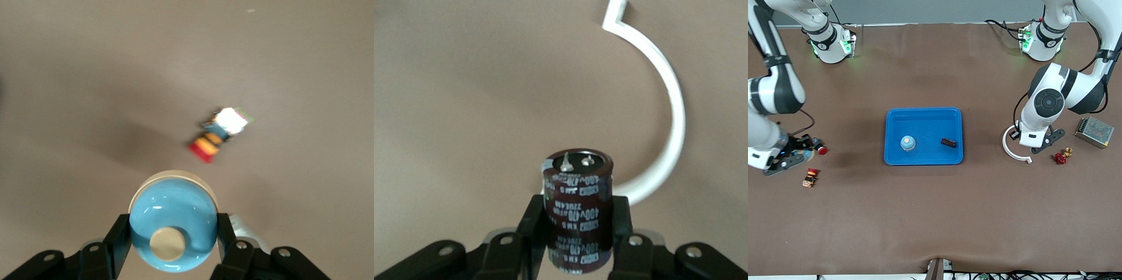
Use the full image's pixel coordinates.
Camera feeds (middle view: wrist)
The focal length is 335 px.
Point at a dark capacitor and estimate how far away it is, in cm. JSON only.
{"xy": [577, 213], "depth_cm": 13.6}
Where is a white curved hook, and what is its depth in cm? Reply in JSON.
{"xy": [677, 114], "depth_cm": 25.3}
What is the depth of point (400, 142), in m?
0.347
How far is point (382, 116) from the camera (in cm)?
34.5
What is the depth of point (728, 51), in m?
0.258
